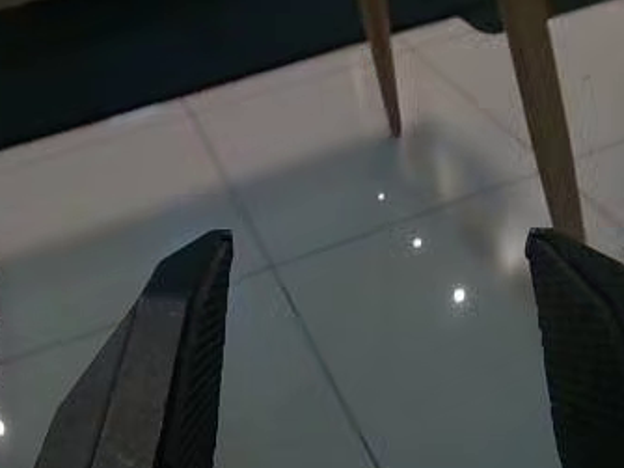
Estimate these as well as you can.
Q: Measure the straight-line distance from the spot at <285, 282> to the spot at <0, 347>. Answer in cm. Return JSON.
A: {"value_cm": 44.0}
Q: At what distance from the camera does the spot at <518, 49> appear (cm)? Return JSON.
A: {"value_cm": 81.1}
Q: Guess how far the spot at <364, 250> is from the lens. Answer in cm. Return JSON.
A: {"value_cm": 124.4}
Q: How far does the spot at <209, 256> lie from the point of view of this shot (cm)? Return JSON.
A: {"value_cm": 10.1}
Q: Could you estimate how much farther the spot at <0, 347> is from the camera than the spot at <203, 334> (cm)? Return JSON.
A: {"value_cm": 107.8}
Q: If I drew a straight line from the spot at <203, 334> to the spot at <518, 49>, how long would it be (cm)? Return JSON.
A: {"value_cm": 79.1}
